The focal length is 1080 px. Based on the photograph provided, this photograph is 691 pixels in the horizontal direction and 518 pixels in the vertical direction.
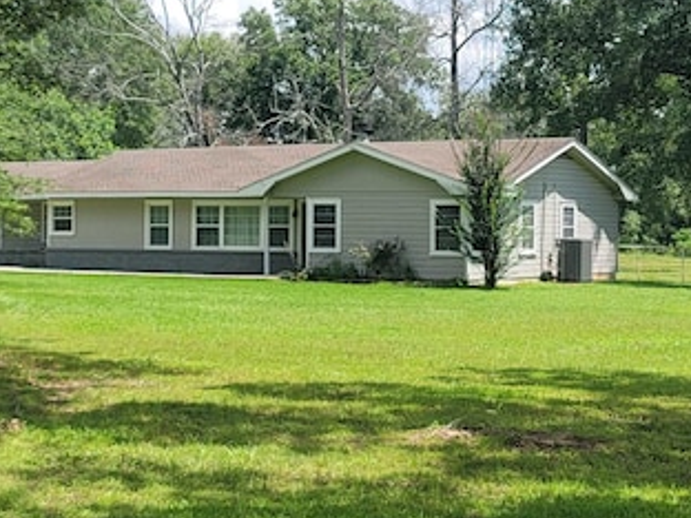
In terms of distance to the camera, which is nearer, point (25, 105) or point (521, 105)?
point (25, 105)

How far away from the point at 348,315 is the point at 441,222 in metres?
10.6

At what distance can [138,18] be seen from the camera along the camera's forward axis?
2141 inches

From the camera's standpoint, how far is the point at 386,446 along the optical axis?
256 inches

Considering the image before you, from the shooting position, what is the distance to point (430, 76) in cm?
4979

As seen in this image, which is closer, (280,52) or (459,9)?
(459,9)

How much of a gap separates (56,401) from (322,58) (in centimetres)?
5012

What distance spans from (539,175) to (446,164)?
2538 mm

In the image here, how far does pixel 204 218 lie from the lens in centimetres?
3020

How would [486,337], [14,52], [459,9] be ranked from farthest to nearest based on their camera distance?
[459,9], [14,52], [486,337]

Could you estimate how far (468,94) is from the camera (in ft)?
150

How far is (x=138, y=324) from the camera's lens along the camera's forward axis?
46.7 feet

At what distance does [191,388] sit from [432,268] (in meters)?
17.9

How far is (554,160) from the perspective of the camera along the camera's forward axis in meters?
28.4

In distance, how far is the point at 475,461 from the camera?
6.12 m

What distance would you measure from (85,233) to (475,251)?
12.9 meters

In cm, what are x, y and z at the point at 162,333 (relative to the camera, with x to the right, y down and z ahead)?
(-221, 89, 1310)

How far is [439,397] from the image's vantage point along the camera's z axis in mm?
8428

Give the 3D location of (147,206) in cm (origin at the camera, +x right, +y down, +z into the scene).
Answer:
(-567, -149, 3094)

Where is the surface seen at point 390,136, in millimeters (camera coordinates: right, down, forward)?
(2158, -5848, 51282)

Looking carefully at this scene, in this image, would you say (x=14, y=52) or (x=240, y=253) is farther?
(x=240, y=253)

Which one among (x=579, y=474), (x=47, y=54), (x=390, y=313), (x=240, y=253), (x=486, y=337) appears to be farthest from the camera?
(x=47, y=54)

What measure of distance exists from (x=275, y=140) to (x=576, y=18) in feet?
84.4
